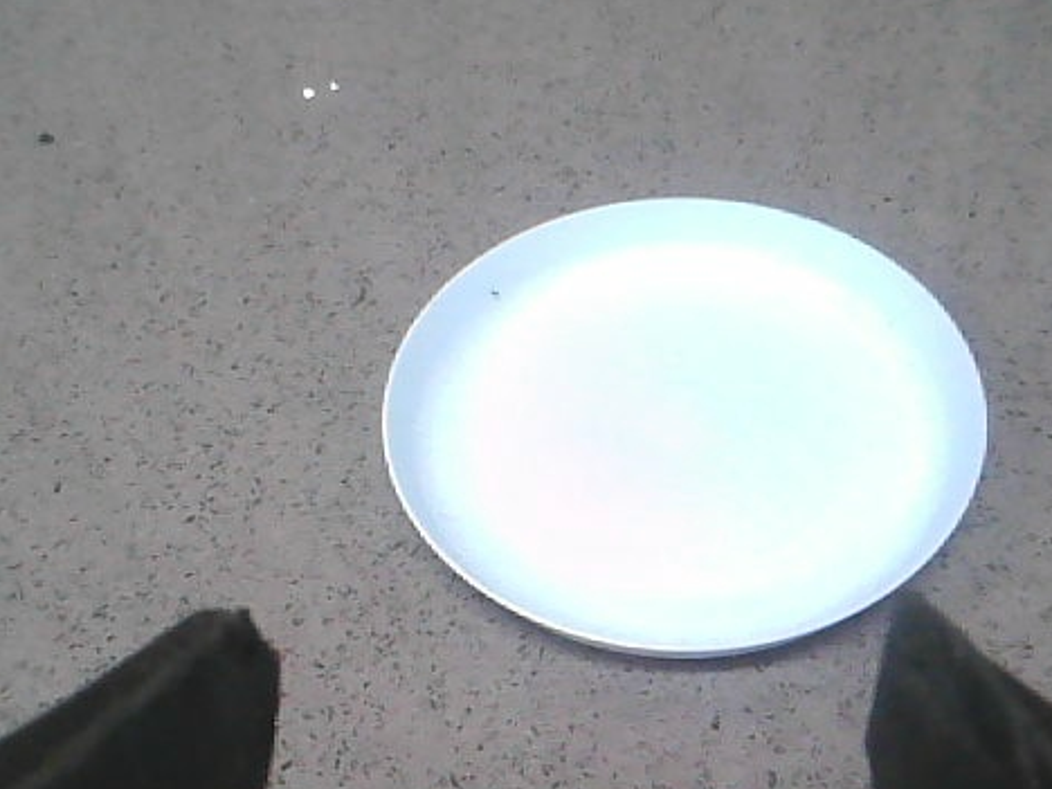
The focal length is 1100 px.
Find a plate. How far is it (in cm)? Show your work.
Pixel: (686, 419)
Edge pixels: (383, 428), (987, 428)
Apparent size = 987 - 383 = 604 px
Physical size ≈ 18.2 cm
Distance from the camera = focal length * physical size / apparent size = 1100 * 18.2 / 604 = 33.1 cm
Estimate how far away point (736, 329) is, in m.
0.39
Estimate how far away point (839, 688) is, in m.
0.30
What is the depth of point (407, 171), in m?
0.45
